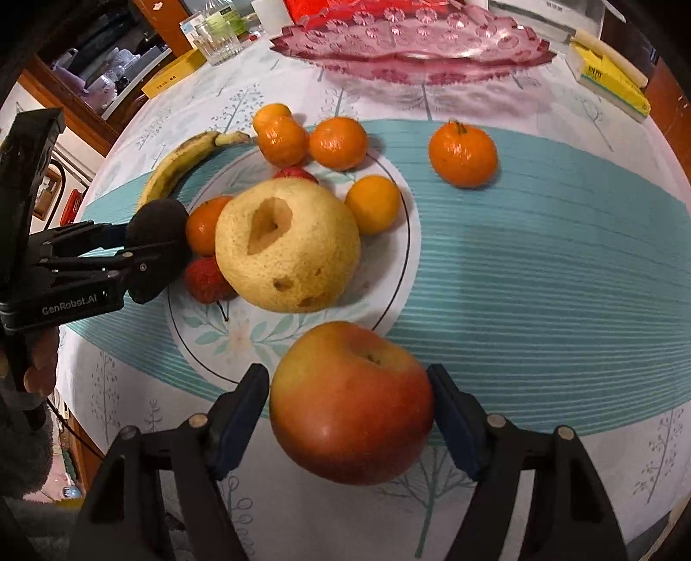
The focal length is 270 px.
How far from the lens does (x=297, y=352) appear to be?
0.10m

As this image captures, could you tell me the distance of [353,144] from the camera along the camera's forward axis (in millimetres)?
147

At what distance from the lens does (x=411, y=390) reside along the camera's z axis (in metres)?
0.09

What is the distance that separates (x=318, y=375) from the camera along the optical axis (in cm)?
8.4

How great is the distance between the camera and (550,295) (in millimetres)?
124

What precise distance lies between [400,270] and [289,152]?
11.3 centimetres

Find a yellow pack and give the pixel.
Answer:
(609, 82)

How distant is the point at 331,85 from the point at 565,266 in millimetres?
269

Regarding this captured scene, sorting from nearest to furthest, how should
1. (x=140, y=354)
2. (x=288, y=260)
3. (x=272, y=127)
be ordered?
(x=288, y=260), (x=272, y=127), (x=140, y=354)

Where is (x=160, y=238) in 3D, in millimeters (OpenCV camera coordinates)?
(-125, -39, 142)

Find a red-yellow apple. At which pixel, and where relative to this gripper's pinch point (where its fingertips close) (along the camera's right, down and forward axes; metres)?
[352,401], offset (0.001, -0.004, -0.052)

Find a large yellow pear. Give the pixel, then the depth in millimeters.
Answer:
(286,246), 102 millimeters

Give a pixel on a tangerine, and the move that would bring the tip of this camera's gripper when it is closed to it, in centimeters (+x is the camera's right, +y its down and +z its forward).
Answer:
(462, 153), offset (6.5, -11.8, -0.6)

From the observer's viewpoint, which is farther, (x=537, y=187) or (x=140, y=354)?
(x=140, y=354)

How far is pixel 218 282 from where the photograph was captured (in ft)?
0.48

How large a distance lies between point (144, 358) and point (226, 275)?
145mm

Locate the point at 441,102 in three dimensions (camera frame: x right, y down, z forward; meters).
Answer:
(0.084, -0.172, 0.176)

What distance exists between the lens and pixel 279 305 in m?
0.11

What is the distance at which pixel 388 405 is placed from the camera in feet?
0.26

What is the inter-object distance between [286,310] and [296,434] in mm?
55

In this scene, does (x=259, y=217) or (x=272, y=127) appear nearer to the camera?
(x=259, y=217)
